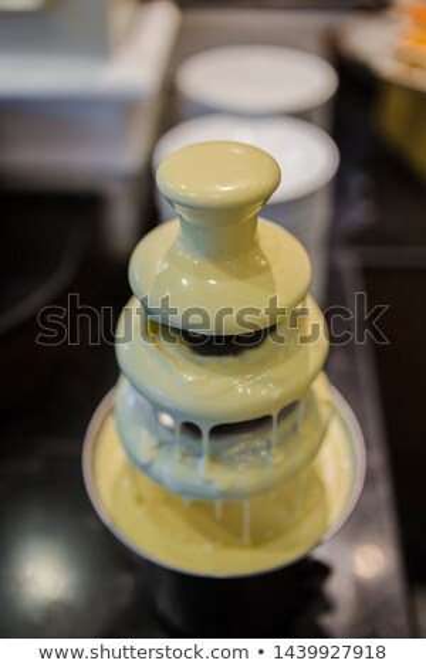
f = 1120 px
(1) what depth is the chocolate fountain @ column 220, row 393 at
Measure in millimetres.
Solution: 838
